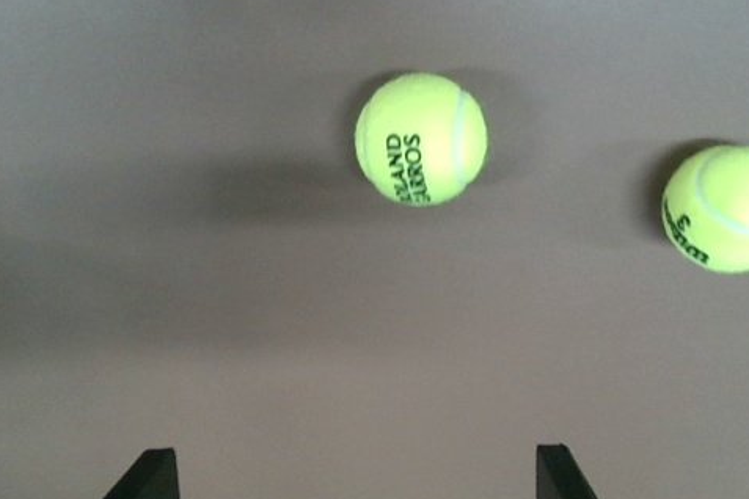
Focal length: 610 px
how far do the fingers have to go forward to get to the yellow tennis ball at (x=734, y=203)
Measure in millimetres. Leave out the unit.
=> 144
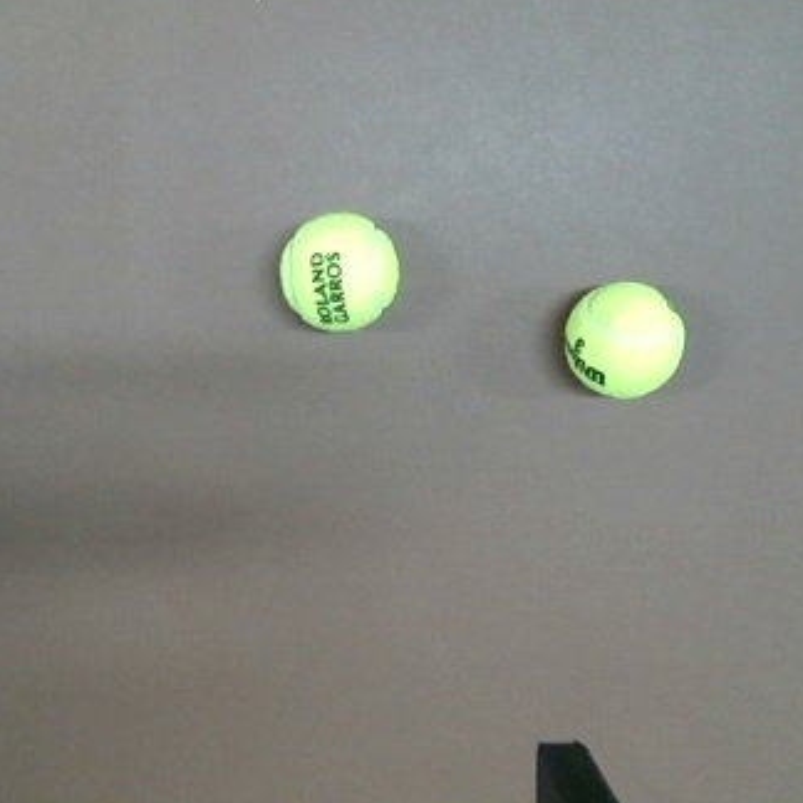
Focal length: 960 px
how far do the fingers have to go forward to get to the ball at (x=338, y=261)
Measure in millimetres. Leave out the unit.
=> 381
